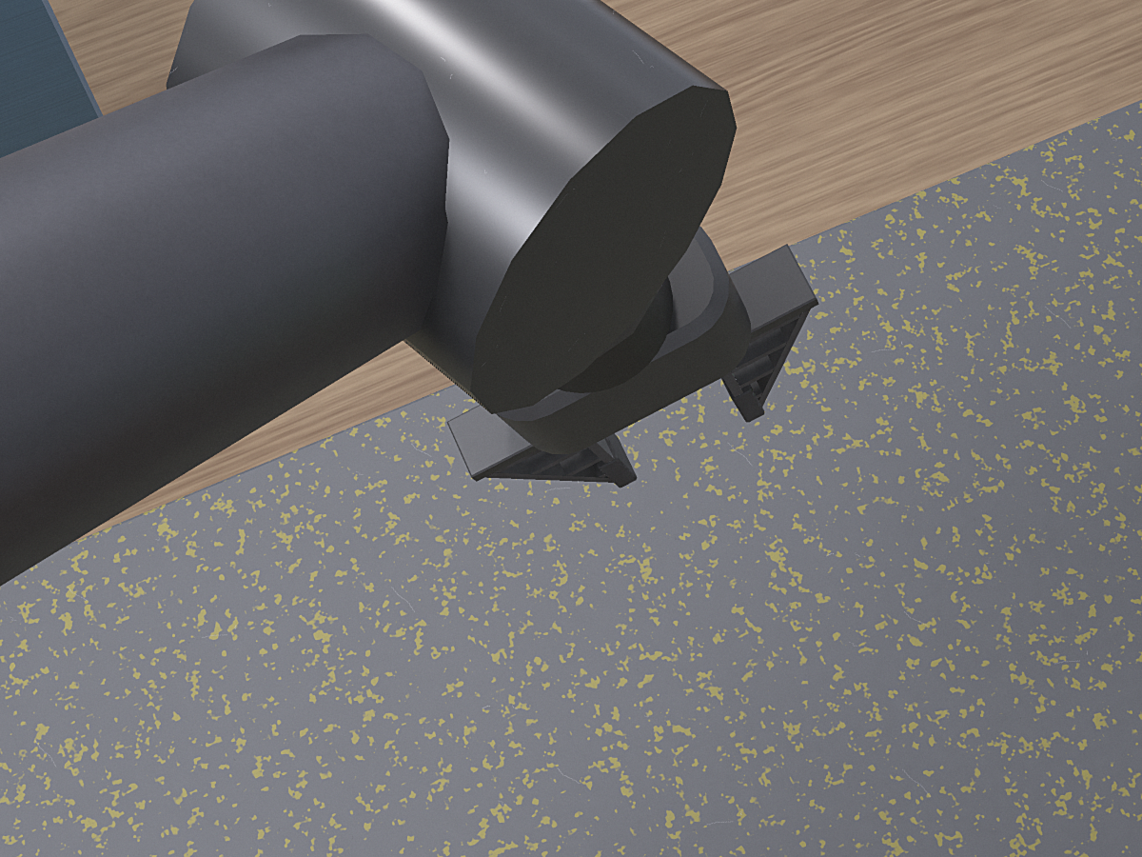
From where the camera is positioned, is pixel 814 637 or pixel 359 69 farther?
pixel 814 637

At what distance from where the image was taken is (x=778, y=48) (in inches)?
83.01

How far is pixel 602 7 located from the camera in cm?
32.8

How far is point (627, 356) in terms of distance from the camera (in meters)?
0.425

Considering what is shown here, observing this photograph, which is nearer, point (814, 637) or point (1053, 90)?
point (814, 637)

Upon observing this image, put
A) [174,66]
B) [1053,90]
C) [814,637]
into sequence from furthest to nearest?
[1053,90], [814,637], [174,66]

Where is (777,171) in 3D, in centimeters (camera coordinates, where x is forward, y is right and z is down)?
(203.7, 23.7, -29.5)

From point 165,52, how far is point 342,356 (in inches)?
76.65

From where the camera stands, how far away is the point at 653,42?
1.066 feet

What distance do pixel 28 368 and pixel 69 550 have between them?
25.52 inches

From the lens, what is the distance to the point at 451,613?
2.767ft

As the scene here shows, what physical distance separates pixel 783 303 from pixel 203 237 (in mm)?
246

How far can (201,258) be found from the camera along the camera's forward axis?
0.264m

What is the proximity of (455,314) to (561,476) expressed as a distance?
22.7cm

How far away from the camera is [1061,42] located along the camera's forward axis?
2098 mm

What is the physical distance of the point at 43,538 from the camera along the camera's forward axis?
0.254m

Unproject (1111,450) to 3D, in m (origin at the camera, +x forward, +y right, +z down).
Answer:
(0.867, 0.265, 0.011)

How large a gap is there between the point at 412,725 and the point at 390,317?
21.54 inches

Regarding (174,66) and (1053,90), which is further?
(1053,90)

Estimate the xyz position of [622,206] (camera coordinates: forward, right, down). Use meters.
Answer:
(0.320, 0.009, -0.040)

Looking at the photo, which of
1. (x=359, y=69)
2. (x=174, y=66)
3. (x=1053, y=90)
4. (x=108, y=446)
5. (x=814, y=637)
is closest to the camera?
(x=108, y=446)

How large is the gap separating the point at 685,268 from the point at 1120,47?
1.808 m

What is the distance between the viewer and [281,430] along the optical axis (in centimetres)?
192.2
